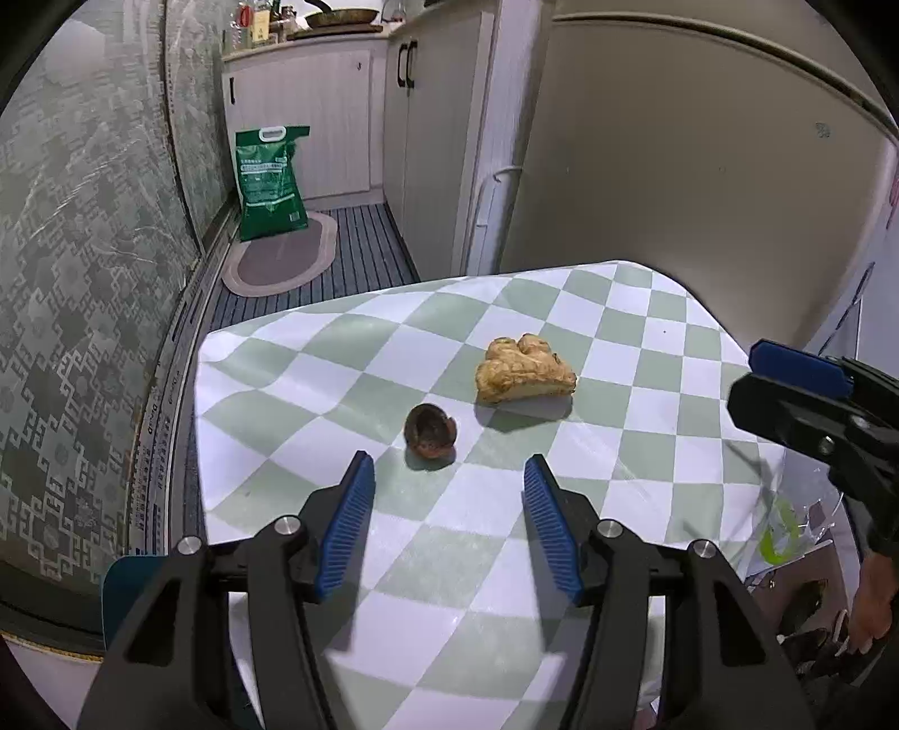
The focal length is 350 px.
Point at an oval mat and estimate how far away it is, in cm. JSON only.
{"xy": [281, 259], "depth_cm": 97.0}
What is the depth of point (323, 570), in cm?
6.6
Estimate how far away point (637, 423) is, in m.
0.14
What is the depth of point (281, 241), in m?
1.04
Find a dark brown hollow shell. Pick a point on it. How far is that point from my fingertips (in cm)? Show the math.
Where the fingertips would meet: at (445, 462), depth ≈ 13.1 cm
Dark brown hollow shell: at (430, 436), depth ≈ 13.1 cm
Ahead = object depth - fingertip depth = 13.1 - 13.1 = 0.0 cm
Right of the fingertips ≈ -0.6 cm
Down from the fingertips ≈ -1.0 cm
Distance = sqrt(ahead^2 + right^2 + down^2) = sqrt(0.0^2 + (-0.6)^2 + (-1.0)^2) = 1.2 cm
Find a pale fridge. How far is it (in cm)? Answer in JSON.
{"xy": [703, 169], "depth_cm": 16.7}
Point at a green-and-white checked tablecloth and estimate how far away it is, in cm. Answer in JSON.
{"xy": [646, 315], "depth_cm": 19.3}
